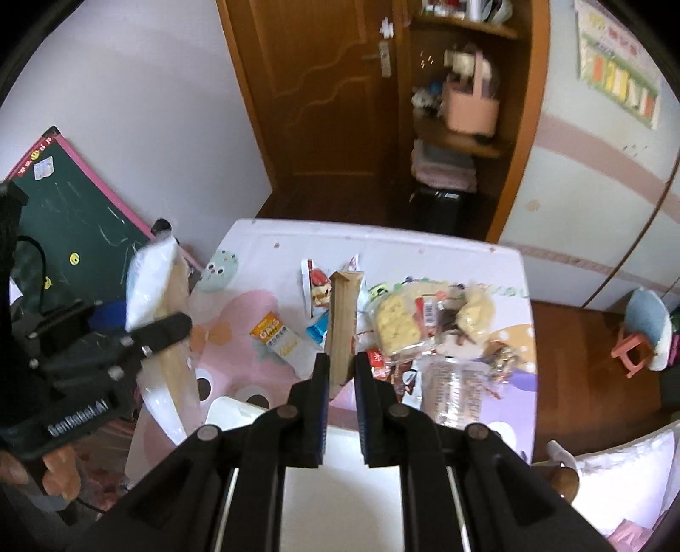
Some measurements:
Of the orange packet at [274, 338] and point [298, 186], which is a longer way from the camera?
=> Point [298, 186]
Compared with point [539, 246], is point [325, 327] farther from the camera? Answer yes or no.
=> No
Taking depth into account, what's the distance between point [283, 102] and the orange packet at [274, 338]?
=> ~137.0 cm
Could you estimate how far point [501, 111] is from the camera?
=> ~56.4 cm
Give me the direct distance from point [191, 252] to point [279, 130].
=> ~87.8 cm
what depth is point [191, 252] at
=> ~108.0 cm
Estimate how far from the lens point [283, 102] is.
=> ~113.7 cm
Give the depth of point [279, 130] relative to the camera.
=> ~130.6 cm
